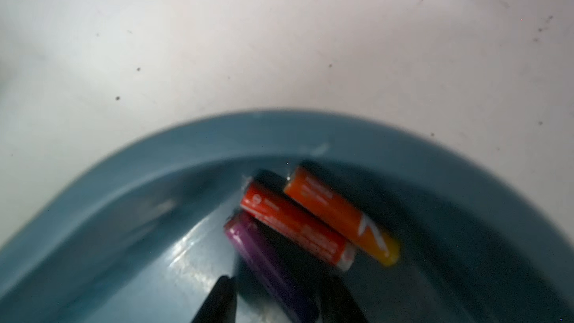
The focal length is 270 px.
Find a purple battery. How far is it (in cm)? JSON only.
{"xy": [249, 242], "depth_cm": 9.7}
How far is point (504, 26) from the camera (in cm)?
9.1
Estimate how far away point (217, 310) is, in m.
0.078
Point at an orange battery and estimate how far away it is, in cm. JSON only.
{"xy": [307, 189], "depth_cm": 9.3}
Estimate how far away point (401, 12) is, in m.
0.092
